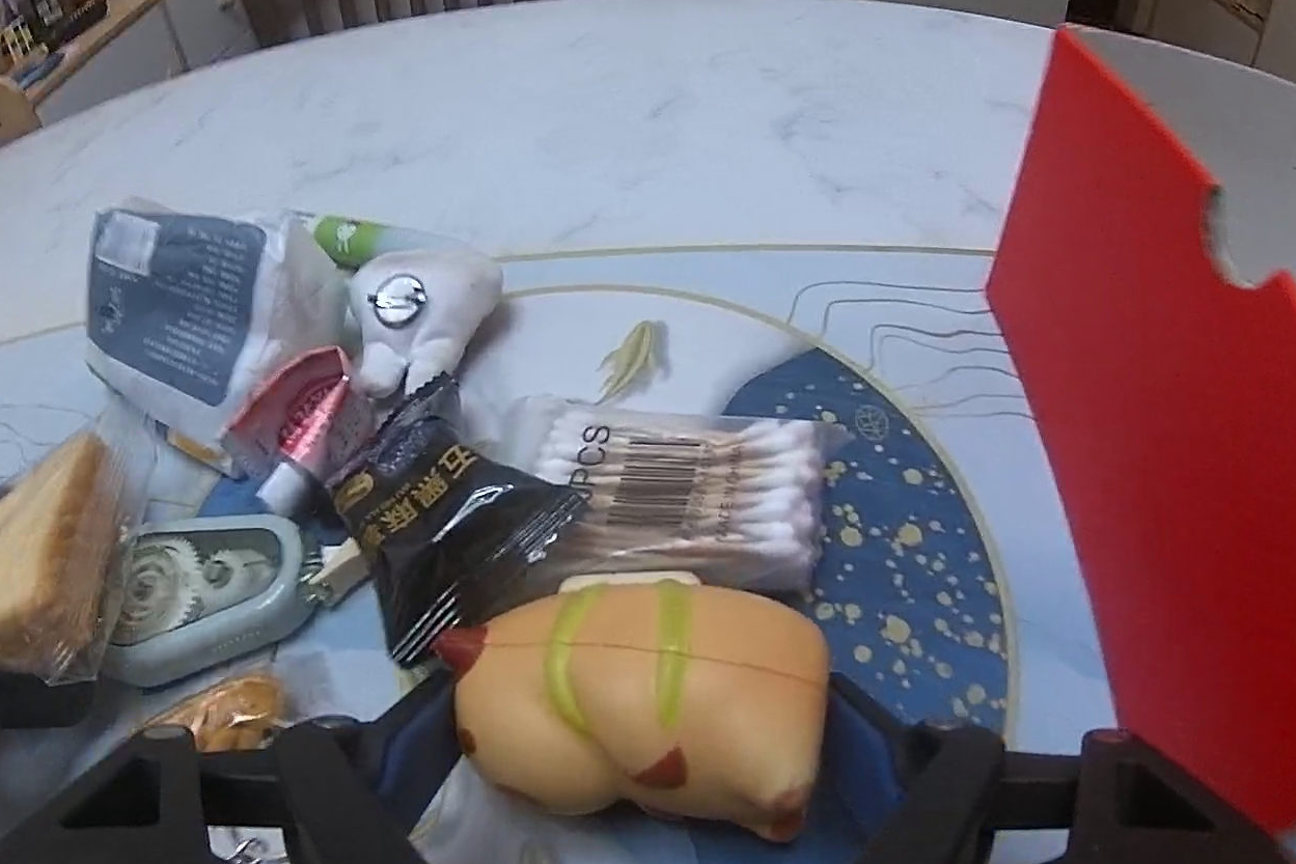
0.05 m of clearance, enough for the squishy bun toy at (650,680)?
yes
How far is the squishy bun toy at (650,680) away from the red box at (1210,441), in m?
~0.126 m
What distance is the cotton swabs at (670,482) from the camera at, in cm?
The camera is 18.9 cm from the cotton swabs at (670,482).
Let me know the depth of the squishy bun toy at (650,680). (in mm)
The depth is 118 mm.
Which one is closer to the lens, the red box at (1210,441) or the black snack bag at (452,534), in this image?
Looks like the red box.
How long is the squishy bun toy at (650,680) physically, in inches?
I'd say 2.4 in.
